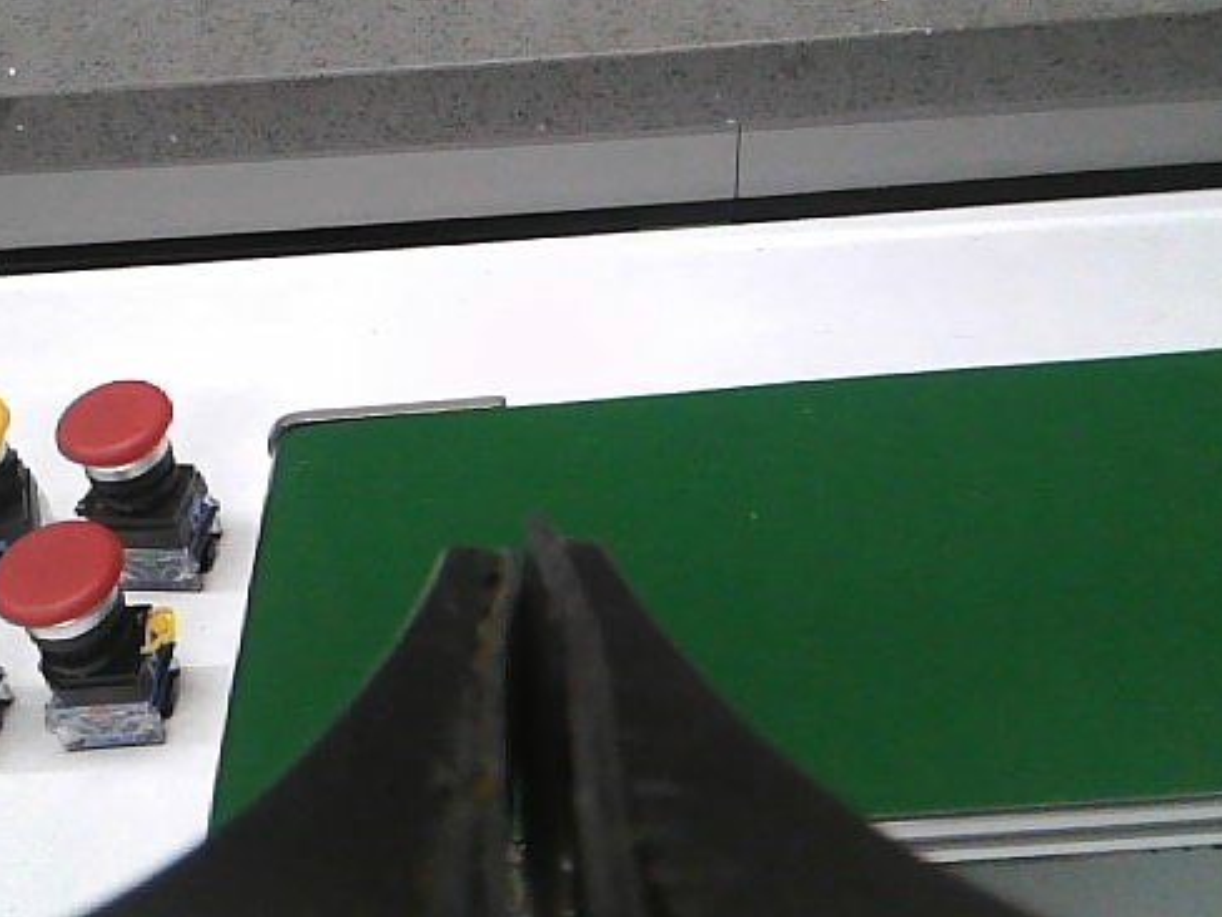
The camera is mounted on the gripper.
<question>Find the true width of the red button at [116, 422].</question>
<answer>3.7 cm</answer>
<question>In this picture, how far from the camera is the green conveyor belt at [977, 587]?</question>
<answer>Roughly 33.6 cm.</answer>
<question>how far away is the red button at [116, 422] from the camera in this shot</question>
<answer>That's 40.7 cm.</answer>
